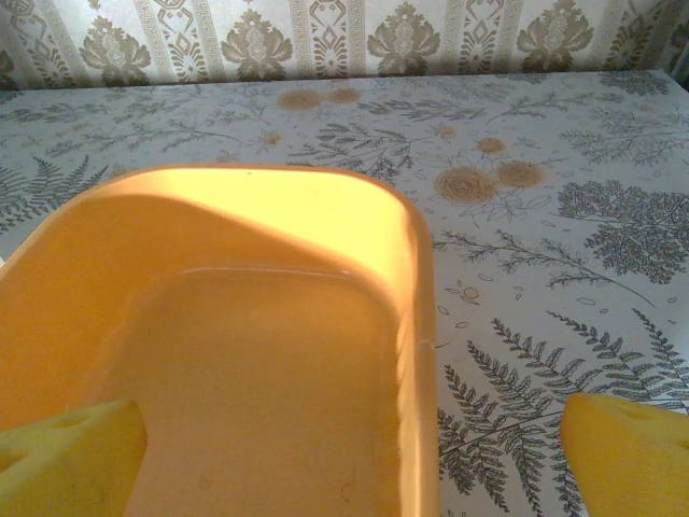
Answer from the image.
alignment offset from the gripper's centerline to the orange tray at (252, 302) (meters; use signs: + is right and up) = -0.050, -0.042
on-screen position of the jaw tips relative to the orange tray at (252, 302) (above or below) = below
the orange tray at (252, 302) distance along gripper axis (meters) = 0.121
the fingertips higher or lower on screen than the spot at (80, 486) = higher
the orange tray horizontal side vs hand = left
